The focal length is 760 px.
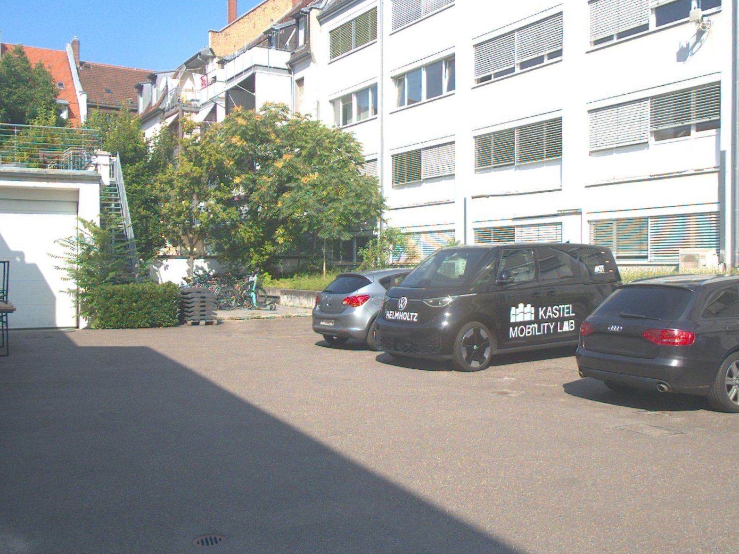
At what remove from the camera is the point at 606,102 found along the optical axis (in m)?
21.8

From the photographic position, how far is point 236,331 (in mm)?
18865

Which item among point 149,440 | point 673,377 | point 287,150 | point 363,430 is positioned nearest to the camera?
point 149,440

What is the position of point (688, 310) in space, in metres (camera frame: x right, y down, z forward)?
(3.41, 0.34, 8.16)

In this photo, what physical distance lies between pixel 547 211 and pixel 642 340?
15855 millimetres

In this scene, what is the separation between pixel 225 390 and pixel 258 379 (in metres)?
0.89

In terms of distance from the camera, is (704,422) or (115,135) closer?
(704,422)

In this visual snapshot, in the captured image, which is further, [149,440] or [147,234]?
[147,234]

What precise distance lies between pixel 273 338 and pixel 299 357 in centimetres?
402

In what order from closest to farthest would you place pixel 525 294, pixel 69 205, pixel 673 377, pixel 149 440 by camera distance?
1. pixel 149 440
2. pixel 673 377
3. pixel 525 294
4. pixel 69 205

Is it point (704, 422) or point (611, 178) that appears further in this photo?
point (611, 178)

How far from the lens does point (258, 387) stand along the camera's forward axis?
9901 millimetres

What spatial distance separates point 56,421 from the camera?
752cm

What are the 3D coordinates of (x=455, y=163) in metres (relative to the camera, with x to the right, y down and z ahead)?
(3.12, -3.95, 27.87)

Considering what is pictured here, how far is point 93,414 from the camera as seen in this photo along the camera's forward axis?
7952mm

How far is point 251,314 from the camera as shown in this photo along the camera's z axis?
2298cm

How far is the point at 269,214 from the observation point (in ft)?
95.1

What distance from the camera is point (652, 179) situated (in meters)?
20.6

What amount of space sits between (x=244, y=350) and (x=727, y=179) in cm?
1244

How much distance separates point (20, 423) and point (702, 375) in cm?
696

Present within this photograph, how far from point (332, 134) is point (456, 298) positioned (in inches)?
802

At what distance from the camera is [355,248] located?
34.1m

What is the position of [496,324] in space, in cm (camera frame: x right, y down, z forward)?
(197, 71, 1182)
